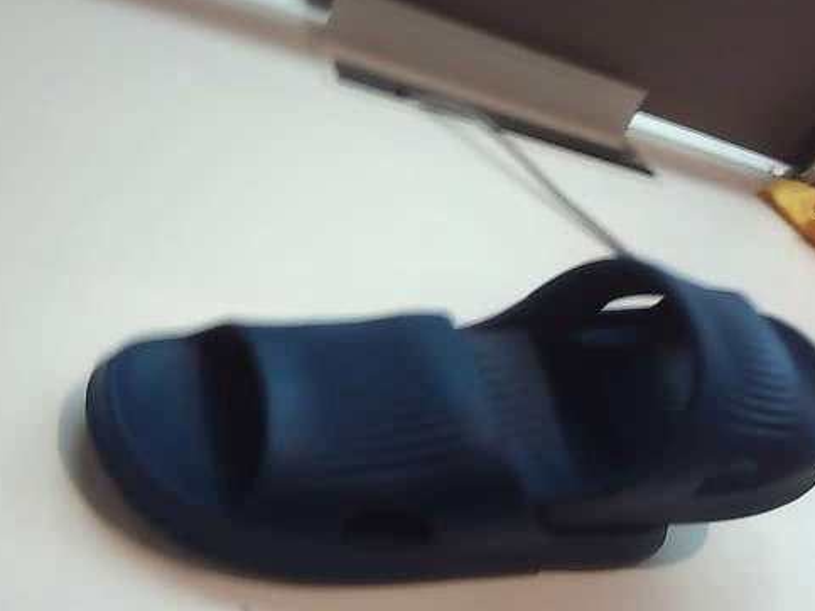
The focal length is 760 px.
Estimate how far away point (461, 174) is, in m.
0.63
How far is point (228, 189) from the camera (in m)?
0.48
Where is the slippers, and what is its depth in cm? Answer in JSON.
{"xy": [469, 429], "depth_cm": 28.9}
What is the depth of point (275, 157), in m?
0.53
